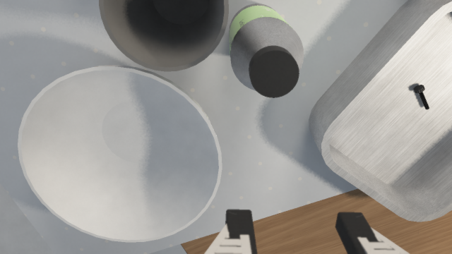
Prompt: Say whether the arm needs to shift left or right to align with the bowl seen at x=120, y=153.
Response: Left, as far as I can tell.

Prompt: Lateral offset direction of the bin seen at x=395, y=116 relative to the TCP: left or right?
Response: Should be right.

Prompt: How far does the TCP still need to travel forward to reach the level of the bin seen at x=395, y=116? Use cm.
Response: About 25.2 centimeters along the axis.

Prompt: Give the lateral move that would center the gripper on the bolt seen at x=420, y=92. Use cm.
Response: Roughly 17.3 centimeters right.

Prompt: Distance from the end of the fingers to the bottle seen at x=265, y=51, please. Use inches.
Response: Roughly 4.9 inches.

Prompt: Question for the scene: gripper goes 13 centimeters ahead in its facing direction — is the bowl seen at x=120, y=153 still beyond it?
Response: yes

